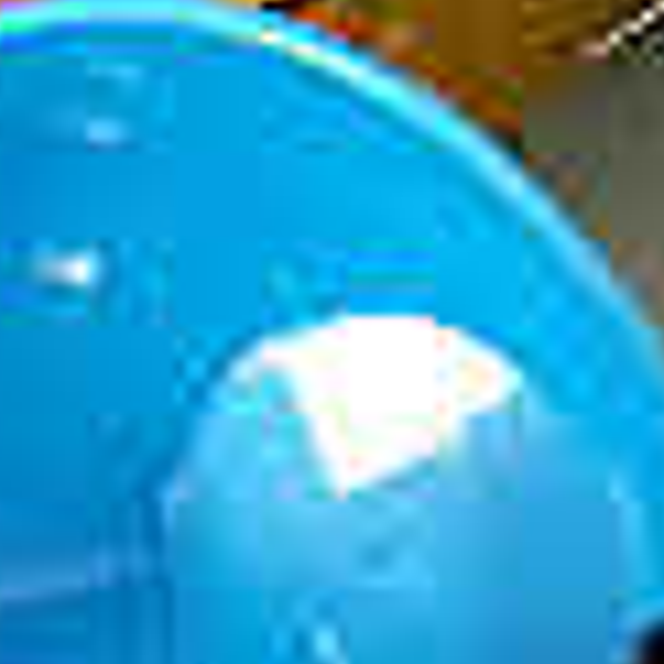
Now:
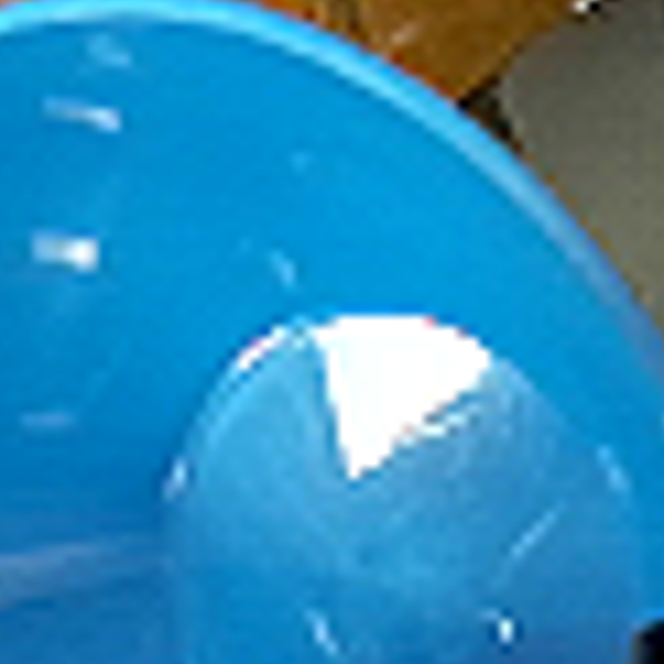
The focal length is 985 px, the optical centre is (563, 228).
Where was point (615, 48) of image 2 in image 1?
[622, 96]
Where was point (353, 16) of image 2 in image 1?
hidden
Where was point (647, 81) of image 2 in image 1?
[653, 124]
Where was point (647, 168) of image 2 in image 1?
[655, 204]
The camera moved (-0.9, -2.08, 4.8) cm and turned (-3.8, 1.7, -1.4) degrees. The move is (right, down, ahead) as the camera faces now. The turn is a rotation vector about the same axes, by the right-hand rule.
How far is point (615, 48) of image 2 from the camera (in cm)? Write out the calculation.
In image 1: (622, 96)
Lens distortion: small
Without the rotation = (622, 96) rotated by (3.8, -1.7, 1.4) degrees = (597, 30)
Parallax in x = 597 - 615 = -18 px
Pixels from centre = 597 - 563 = 34 px
Depth = (focal length * move right - pixels from centre * move ahead) / parallax = (985 * (-0.9) - 34 * 4.8) / (-18) = (-886.5 - 163.2) / (-18) = -1049.7 / (-18) = 58.3 cm
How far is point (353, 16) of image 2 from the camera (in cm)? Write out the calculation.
In image 1: hidden, so can't triangulate
Depth by eye ≈ 102.9 cm
